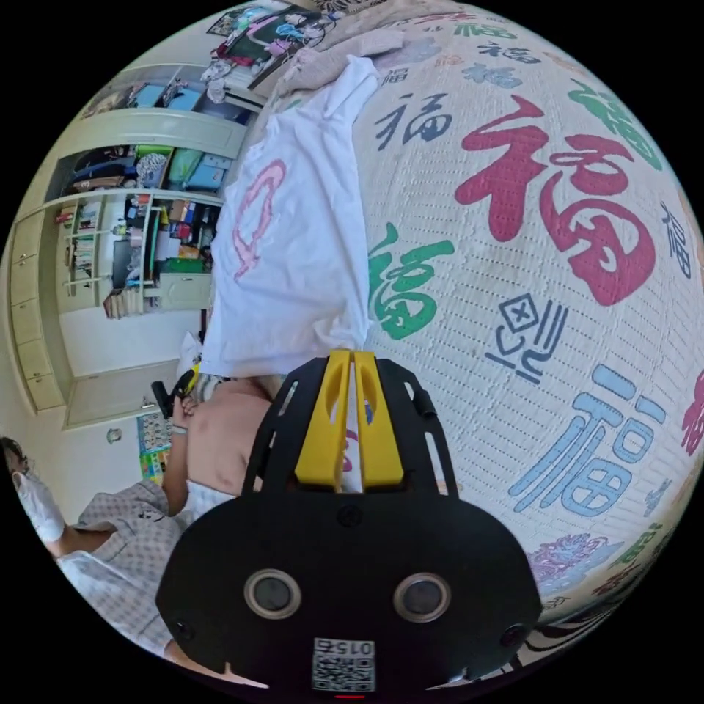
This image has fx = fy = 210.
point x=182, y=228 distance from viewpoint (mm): 1498
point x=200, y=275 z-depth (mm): 1733
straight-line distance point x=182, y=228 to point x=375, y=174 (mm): 2513
